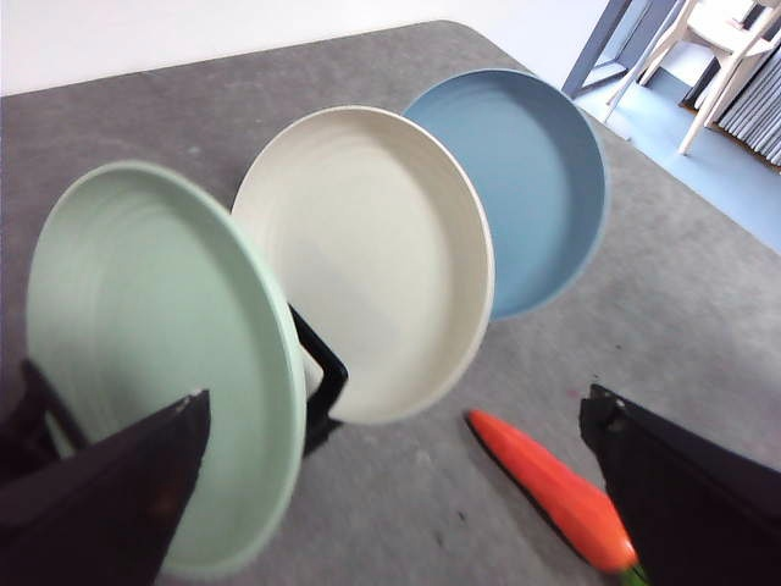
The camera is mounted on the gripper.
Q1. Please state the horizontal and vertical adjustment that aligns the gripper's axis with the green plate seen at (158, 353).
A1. You'd move 13.2 cm to the left and 6.6 cm down.

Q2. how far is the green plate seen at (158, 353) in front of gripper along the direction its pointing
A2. Something like 15.9 cm.

